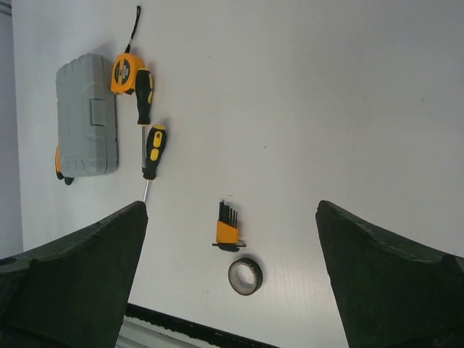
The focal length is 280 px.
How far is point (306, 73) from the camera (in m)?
0.299
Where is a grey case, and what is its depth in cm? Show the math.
Position in the image: (85, 98)
Endpoints: (83, 55), (89, 175)
Size in the image = √((89 - 83)² + (175 - 55)²) = 120 px
Actual size ≈ 19.3 cm
Depth = focal length × actual size / size in the image = 280 × 19.3 / 120 = 45.0 cm
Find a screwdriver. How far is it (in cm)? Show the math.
Position in the image: (143, 77)
Endpoints: (144, 68), (144, 167)
Size in the image = 167 - 68 = 99 px
Actual size ≈ 14.6 cm
Depth = focal length × actual size / size in the image = 280 × 14.6 / 99 = 41.3 cm
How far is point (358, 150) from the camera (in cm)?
27.2
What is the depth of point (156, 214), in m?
0.432
